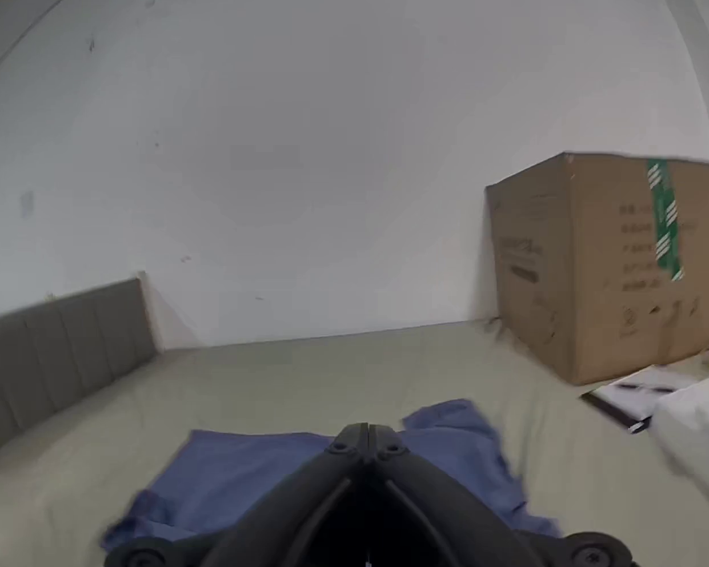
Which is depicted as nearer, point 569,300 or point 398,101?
point 569,300

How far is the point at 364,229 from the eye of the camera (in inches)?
46.81

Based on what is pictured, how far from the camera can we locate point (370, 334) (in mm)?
1179

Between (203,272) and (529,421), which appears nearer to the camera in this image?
(529,421)

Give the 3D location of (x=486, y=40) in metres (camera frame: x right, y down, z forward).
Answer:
(0.520, -0.985, 0.999)

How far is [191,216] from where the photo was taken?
4.144 ft

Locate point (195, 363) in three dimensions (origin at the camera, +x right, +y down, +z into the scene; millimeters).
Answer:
(-607, 299, 1118)

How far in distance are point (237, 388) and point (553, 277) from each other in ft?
2.85

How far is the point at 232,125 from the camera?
1.18 metres

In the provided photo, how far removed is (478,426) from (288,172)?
107.0 cm

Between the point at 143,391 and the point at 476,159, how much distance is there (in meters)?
1.41

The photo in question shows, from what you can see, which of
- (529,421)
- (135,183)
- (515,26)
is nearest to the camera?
(529,421)

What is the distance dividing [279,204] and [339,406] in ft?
2.69

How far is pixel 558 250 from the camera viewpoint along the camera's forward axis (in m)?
0.61

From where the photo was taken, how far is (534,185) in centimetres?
68.8

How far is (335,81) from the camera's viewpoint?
3.633 ft

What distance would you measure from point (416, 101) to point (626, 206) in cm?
85.1

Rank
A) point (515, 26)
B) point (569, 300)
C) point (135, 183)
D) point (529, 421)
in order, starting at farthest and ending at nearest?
point (135, 183) > point (515, 26) > point (569, 300) > point (529, 421)

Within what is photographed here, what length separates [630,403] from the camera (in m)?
0.43

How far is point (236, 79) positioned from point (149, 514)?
146.5 cm

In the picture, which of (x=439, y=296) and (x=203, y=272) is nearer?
(x=439, y=296)

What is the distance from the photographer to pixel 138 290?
1271 mm

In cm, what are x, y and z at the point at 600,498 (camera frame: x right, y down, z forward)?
(32.4, 28.4, 28.4)
